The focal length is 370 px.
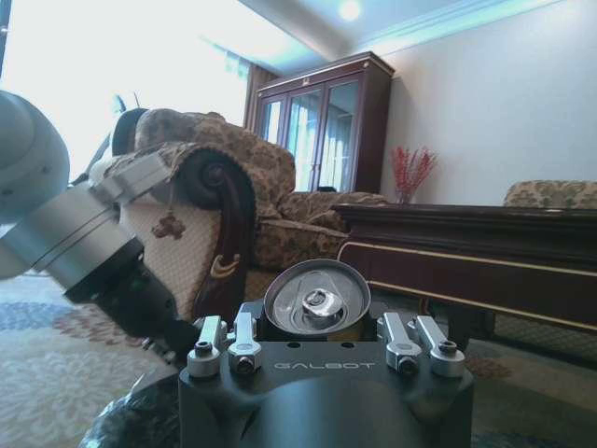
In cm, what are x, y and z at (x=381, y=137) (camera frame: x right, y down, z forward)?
(80.2, -81.7, 336.2)

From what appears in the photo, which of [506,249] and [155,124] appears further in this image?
[155,124]

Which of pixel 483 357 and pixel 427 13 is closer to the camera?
pixel 483 357

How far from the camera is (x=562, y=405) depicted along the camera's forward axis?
3.591 feet

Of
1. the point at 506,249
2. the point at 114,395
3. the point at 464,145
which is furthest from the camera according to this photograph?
the point at 464,145

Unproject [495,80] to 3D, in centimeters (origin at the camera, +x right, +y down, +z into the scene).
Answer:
(155.1, -112.5, 279.7)

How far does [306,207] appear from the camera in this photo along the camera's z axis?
200.7cm

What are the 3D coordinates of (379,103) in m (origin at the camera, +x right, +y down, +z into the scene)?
(0.763, -1.116, 3.301)

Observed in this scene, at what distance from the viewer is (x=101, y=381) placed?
2.854ft

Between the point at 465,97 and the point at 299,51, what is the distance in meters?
1.724

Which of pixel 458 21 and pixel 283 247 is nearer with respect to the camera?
pixel 283 247

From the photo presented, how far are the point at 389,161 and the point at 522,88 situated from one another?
1151mm

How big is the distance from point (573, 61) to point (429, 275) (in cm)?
259.6

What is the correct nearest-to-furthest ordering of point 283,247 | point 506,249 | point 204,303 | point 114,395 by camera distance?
1. point 506,249
2. point 114,395
3. point 204,303
4. point 283,247

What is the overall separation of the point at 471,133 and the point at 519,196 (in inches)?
30.30

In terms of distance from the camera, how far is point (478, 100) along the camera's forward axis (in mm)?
2871

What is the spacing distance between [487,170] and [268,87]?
244.0 centimetres

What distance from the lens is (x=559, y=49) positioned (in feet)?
8.298

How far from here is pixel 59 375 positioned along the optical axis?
87.0 centimetres

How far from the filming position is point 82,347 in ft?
3.473

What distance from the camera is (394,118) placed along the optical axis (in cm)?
338.9

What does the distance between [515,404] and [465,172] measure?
7.117 ft

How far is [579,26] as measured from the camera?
2.460m
